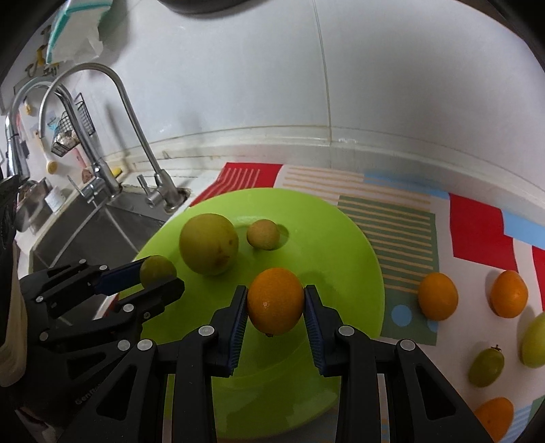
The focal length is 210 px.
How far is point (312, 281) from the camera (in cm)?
15.2
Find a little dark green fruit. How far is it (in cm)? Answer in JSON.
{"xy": [156, 268], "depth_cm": 13.7}
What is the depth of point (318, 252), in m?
0.164
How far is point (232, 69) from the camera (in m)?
0.199
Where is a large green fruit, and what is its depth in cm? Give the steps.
Location: (208, 239)
Edge pixels: (208, 213), (208, 275)
Span in the image = 275 - 213 = 62 px
Actual span: about 4.7 cm
Distance = focal length * actual span / span in the image = 210 * 4.7 / 62 = 15.9 cm
